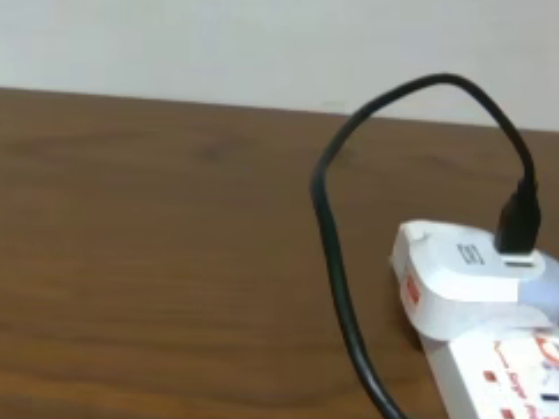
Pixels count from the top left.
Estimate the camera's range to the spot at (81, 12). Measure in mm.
563
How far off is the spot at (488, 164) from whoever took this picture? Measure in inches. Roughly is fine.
22
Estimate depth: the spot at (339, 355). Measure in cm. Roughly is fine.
36
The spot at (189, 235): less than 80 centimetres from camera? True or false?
True
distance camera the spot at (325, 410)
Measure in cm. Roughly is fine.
33
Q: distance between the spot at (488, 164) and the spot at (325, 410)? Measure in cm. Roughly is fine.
28
